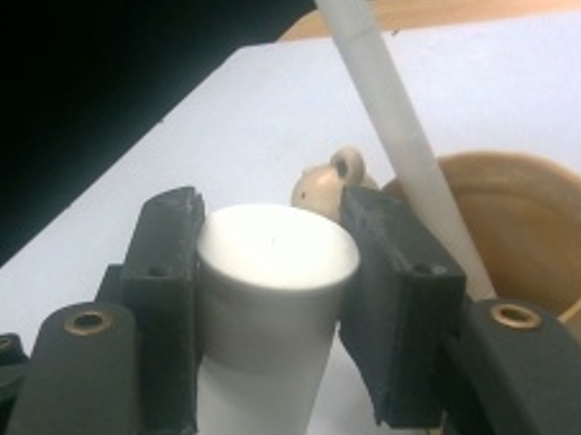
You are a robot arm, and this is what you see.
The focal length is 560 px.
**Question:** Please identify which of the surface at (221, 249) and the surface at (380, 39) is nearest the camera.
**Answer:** The surface at (221, 249)

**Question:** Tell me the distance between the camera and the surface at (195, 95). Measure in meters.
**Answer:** 0.553 metres

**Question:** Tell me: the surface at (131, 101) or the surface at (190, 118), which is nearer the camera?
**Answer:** The surface at (190, 118)

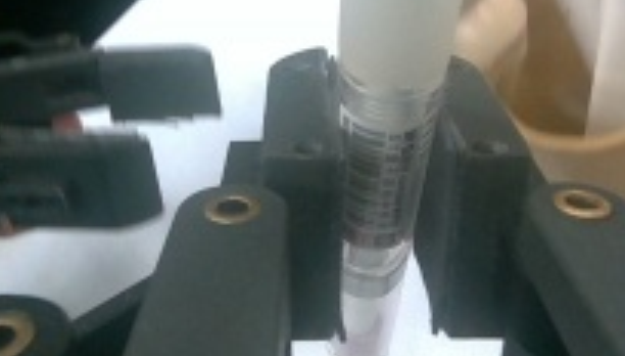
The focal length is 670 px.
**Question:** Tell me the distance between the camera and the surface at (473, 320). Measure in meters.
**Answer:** 0.087 metres

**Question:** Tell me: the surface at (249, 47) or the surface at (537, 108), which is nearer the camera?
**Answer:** The surface at (537, 108)

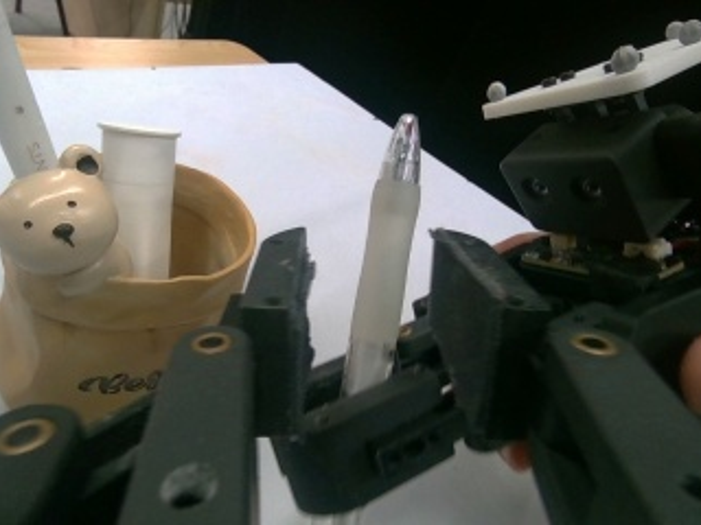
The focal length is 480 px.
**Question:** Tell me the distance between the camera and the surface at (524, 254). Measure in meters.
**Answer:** 0.172 metres

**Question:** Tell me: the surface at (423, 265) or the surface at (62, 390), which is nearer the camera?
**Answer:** The surface at (62, 390)

